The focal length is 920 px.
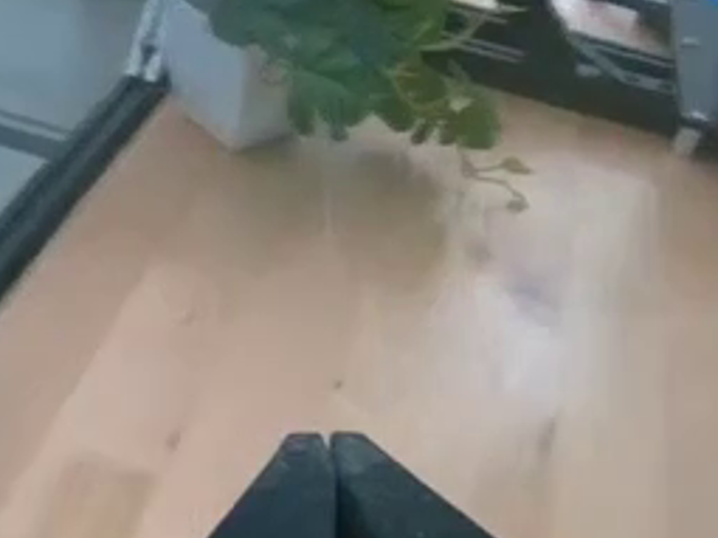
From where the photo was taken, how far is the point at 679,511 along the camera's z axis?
0.367 metres

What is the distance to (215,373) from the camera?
1.206ft

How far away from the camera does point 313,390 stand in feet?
1.223

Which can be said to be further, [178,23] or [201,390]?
[178,23]

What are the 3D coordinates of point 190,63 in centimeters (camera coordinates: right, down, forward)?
(-8.9, -10.7, 47.8)

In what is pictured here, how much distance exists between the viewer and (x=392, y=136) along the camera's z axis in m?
0.540

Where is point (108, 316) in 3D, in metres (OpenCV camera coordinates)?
(-0.107, 0.020, 0.379)

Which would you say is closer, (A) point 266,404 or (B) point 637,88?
(A) point 266,404

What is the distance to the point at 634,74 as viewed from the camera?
61.0 cm

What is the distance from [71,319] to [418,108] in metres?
0.224

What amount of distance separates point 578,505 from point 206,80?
0.271m

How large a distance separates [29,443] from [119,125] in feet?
0.725

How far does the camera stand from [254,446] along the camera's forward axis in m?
0.344

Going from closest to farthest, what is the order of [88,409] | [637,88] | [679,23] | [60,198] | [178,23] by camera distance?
[88,409] < [60,198] < [178,23] < [637,88] < [679,23]

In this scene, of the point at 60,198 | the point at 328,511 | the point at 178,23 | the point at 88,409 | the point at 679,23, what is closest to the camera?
the point at 328,511

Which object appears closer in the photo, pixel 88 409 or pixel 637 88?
pixel 88 409

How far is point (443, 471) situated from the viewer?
0.355 metres

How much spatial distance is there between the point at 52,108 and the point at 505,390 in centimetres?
170.5

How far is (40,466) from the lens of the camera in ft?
1.028

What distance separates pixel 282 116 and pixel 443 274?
0.413 ft

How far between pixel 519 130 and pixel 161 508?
34.8 cm

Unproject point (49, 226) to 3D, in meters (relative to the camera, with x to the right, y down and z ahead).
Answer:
(-0.147, -0.020, 0.419)

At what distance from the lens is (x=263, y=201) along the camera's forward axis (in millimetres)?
466
